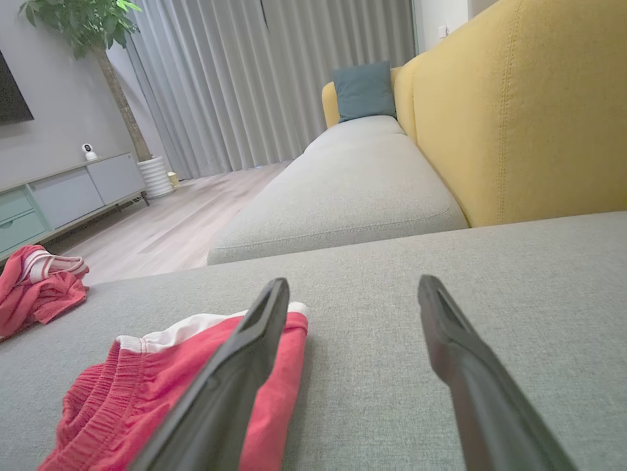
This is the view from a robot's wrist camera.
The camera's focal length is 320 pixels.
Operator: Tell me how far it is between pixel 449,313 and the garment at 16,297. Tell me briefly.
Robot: approx 56.9 centimetres
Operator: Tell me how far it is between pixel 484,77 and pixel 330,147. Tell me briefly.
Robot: approx 99.2 centimetres
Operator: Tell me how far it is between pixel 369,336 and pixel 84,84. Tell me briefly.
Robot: approx 380.2 centimetres
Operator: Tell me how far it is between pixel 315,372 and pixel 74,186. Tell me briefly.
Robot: approx 285.4 centimetres
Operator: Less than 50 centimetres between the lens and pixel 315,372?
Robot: Yes
